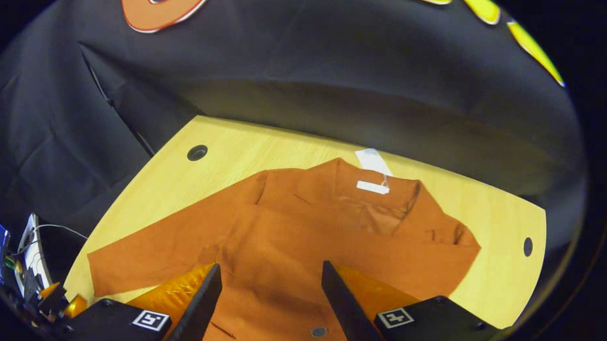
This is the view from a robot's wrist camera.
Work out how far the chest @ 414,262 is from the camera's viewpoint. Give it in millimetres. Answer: approximately 266 millimetres
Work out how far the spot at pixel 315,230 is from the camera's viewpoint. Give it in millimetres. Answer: approximately 319 millimetres
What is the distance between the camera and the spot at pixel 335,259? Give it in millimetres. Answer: approximately 284 millimetres
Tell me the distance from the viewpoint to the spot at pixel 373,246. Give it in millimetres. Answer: approximately 293 millimetres
